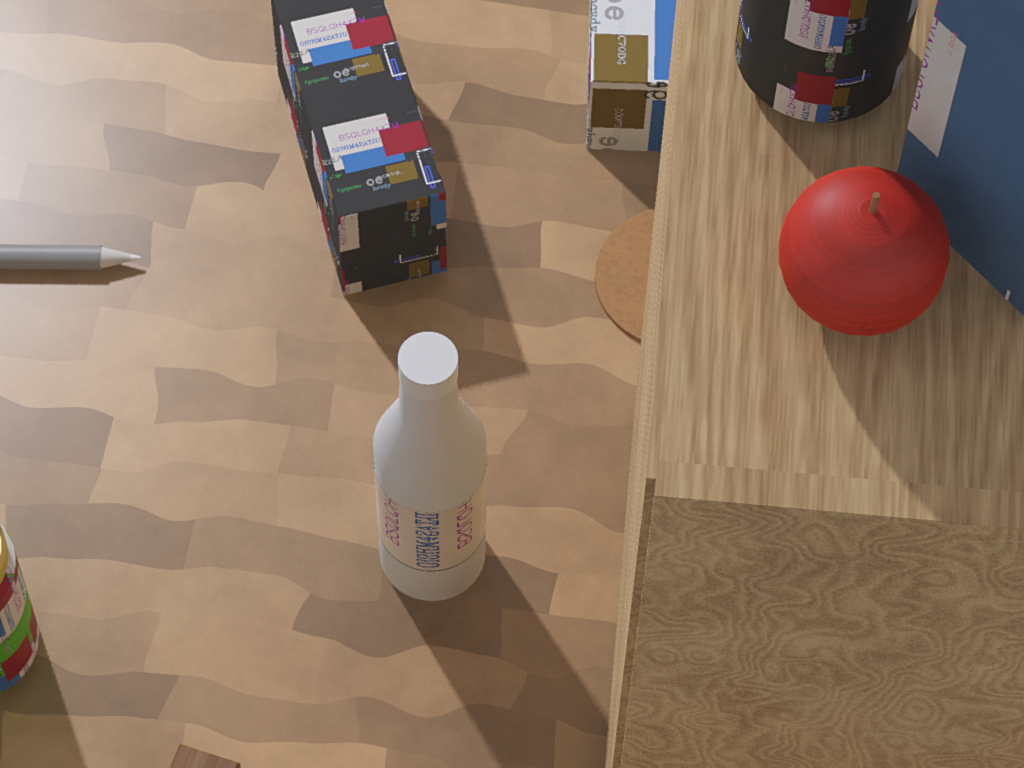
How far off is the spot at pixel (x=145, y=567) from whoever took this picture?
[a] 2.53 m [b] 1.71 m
[b] 1.71 m
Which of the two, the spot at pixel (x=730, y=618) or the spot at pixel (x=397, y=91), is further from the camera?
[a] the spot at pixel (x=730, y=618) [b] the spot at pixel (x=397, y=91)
[b] the spot at pixel (x=397, y=91)
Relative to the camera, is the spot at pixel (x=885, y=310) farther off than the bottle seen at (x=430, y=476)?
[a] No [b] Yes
[a] No
